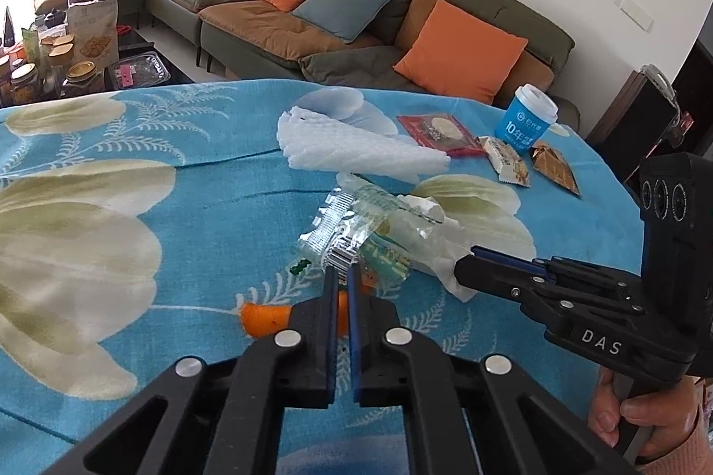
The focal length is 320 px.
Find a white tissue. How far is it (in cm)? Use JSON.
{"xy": [315, 141], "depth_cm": 20.7}
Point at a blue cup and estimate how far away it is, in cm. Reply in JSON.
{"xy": [533, 110], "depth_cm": 30.2}
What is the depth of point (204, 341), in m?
0.124
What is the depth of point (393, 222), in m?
0.146
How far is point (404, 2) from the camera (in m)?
1.260
